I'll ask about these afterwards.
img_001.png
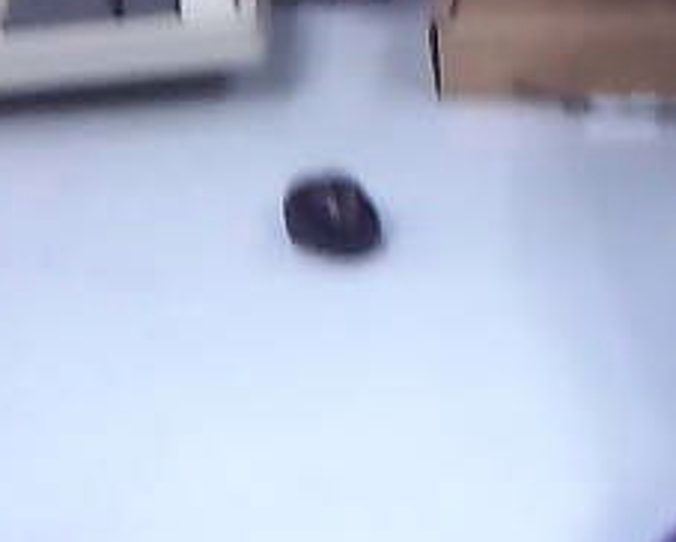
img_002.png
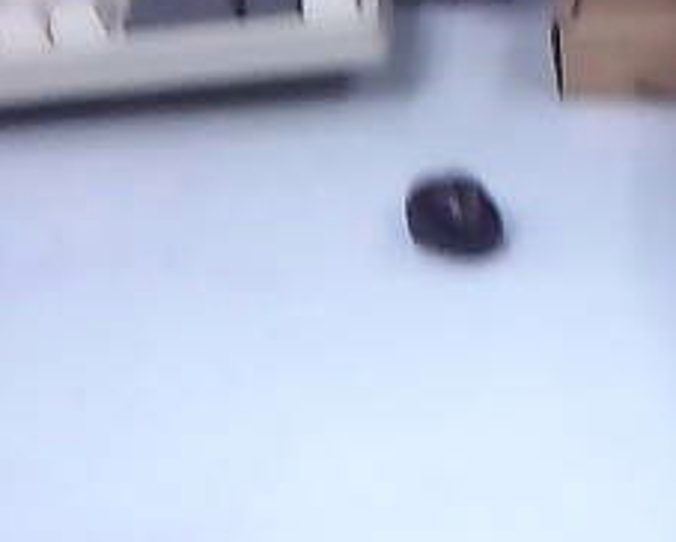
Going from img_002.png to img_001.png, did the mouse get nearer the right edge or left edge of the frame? left edge
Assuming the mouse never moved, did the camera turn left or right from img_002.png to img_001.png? right
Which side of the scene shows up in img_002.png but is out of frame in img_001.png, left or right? left
